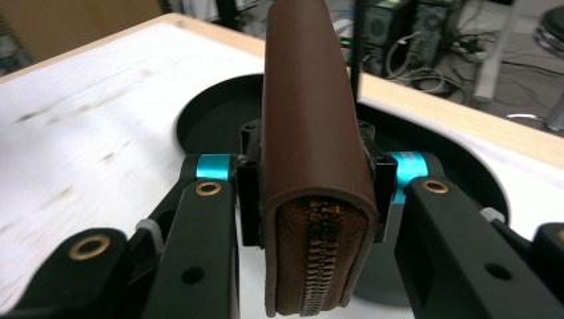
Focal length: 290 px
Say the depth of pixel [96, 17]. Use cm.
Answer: The camera is 103.4 centimeters from pixel [96, 17].
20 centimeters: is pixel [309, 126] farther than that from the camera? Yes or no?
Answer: no
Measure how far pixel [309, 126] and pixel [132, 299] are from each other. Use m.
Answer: ~0.061 meters
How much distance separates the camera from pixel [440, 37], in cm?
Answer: Roughly 138.3 centimeters.
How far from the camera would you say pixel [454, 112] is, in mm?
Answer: About 335 millimeters from the camera.
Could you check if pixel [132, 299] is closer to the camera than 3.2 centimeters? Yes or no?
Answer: no
